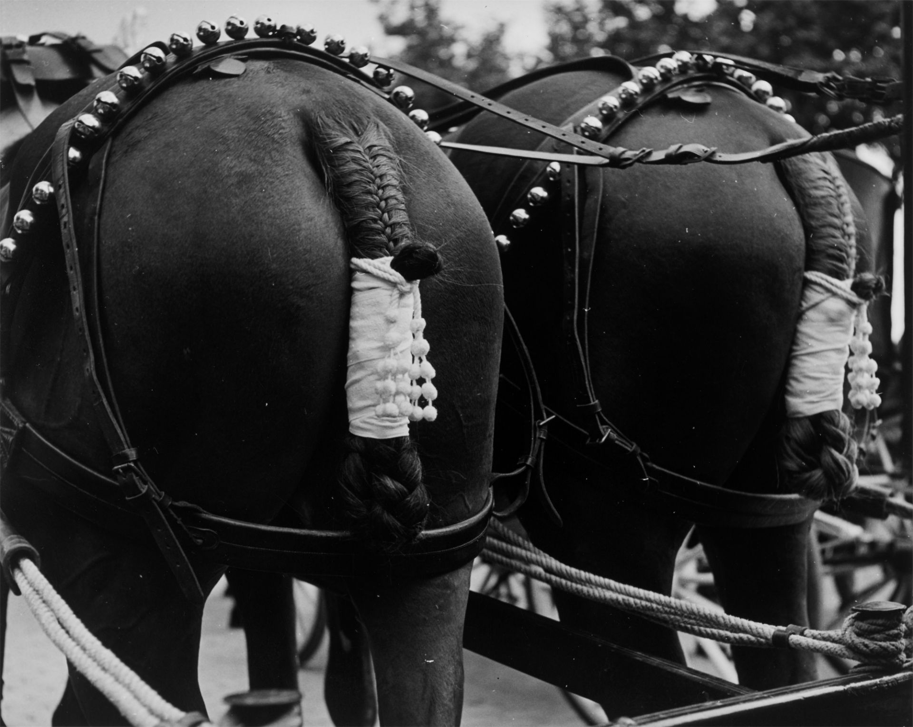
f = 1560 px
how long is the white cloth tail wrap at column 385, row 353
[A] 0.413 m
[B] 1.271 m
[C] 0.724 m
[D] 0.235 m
[D]
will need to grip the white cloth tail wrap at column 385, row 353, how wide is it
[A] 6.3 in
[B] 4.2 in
[B]
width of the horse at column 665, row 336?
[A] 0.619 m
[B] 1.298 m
[A]
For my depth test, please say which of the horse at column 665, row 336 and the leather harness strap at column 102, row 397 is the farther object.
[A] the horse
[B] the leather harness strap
[A]
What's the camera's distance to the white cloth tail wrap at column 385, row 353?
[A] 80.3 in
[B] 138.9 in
[A]
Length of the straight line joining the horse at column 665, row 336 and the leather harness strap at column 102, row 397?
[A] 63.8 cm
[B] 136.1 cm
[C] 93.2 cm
[C]
